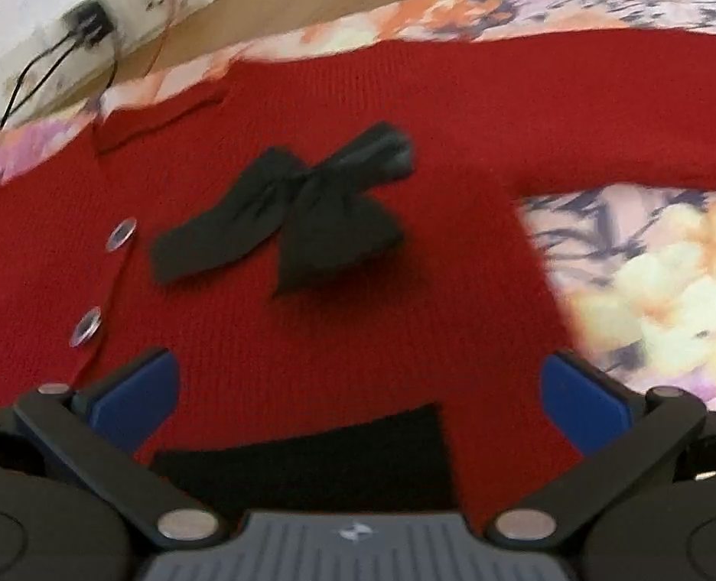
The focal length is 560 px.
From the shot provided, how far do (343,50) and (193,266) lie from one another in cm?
26.3

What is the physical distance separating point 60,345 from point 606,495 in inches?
13.17

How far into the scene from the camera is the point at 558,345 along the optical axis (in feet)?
0.728

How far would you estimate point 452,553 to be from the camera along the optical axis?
0.055 meters

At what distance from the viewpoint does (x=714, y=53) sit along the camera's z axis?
0.313 m

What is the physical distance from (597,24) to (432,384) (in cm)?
31.9

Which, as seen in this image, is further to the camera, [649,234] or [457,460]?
[649,234]

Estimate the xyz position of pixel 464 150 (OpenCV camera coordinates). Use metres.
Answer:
(0.061, -0.079, 0.318)

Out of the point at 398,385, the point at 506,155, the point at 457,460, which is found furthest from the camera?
the point at 506,155

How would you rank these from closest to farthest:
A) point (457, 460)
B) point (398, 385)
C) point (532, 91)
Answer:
point (457, 460) → point (398, 385) → point (532, 91)

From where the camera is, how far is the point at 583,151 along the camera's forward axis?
29.4 cm

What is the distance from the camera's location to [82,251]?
381 mm

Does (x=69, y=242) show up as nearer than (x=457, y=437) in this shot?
No

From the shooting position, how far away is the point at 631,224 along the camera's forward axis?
10.60 inches

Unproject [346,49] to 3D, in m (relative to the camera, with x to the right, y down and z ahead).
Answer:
(-0.011, -0.214, 0.478)

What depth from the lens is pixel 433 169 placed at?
315mm

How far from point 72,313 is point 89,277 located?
0.104ft

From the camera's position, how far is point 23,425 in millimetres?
77

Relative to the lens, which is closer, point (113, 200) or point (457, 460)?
point (457, 460)

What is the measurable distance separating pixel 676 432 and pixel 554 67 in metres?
0.339

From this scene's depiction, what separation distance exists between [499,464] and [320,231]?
0.157 metres

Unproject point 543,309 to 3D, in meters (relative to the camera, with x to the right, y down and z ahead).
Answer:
(0.078, 0.009, 0.234)

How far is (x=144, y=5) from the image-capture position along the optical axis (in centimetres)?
60.6
